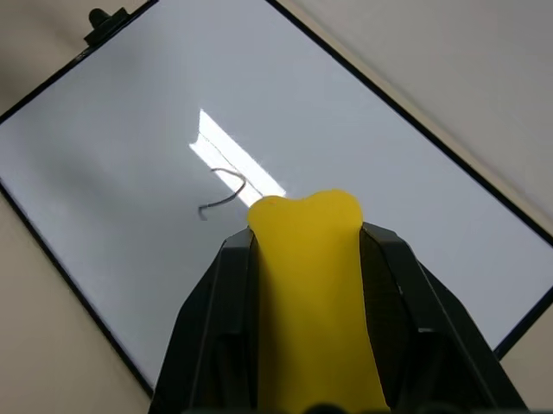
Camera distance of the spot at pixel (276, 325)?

85 mm.

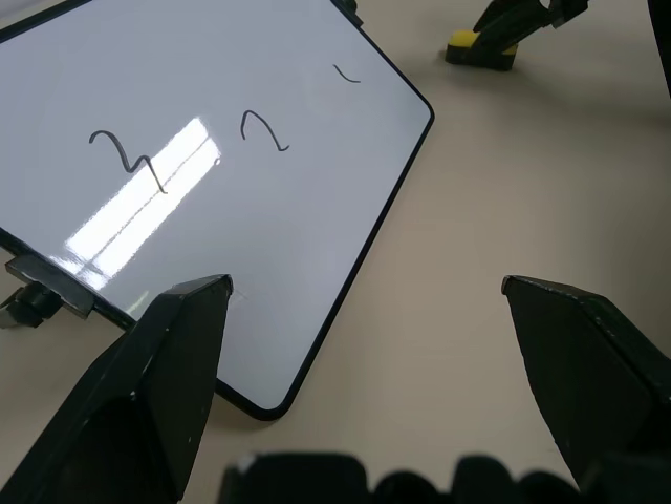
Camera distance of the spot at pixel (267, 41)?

227 mm.

